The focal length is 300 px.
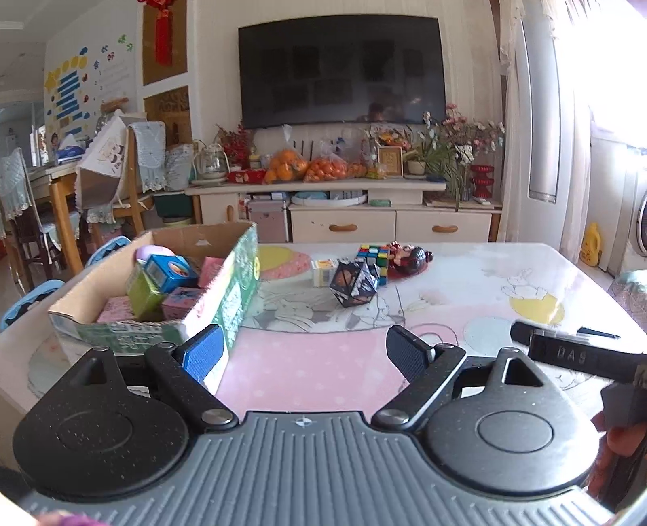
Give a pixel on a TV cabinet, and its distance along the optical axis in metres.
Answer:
(344,219), 1.458 metres

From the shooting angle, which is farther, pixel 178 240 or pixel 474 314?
pixel 178 240

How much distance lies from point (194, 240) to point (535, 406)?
523 millimetres

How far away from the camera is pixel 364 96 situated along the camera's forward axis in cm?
144.2

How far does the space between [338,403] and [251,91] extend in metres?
1.688

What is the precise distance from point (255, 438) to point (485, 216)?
1589mm

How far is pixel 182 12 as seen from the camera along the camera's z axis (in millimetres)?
1370

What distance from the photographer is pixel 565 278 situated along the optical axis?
41.6 cm

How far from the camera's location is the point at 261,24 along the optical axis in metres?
1.337

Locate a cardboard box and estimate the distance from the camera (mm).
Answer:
(227, 279), 334 mm

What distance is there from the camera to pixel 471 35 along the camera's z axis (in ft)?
3.940

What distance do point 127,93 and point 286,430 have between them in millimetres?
2387

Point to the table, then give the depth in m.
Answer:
[465,291], 0.427 m

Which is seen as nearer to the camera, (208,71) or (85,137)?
(208,71)

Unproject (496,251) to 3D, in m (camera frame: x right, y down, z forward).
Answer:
(0.409, -0.010, 0.557)

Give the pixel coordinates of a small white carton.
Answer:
[324,272]

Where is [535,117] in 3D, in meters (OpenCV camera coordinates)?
(1.109, -0.674, 1.025)

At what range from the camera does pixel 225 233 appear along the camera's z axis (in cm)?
49.5

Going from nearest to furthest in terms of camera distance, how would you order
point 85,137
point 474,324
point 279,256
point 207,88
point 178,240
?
point 474,324 < point 178,240 < point 279,256 < point 207,88 < point 85,137

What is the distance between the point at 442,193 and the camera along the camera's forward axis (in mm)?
1420

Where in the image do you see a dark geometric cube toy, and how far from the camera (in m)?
[355, 282], 0.385 m

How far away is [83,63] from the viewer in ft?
5.150

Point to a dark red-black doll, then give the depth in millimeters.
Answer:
[411,259], 463 millimeters
